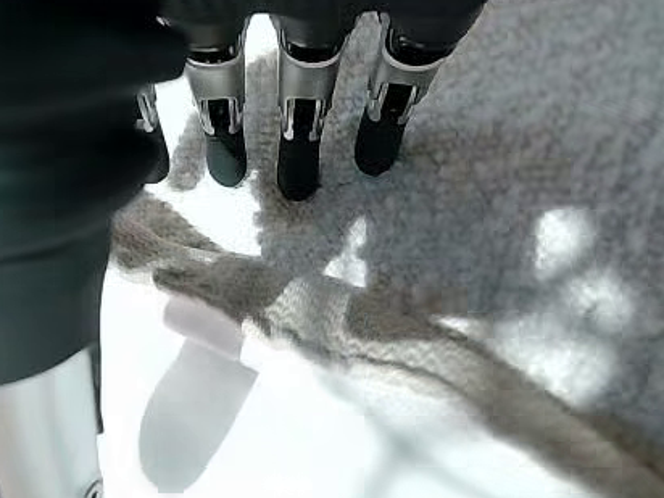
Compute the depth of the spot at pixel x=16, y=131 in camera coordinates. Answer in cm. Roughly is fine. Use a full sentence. The spot at pixel x=16, y=131 is at a depth of 6 cm.
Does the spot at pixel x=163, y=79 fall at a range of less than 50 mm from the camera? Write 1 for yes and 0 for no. 0
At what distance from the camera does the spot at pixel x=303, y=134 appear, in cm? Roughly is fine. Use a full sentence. Looking through the camera, the spot at pixel x=303, y=134 is about 18 cm away.
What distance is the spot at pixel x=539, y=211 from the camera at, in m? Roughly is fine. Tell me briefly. The depth of the spot at pixel x=539, y=211 is 0.20 m.
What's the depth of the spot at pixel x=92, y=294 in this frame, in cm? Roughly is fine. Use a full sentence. The spot at pixel x=92, y=294 appears at a camera distance of 8 cm.
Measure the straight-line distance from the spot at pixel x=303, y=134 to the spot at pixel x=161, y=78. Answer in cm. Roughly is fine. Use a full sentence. The vector from the spot at pixel x=303, y=134 to the spot at pixel x=161, y=78 has a length of 11 cm.
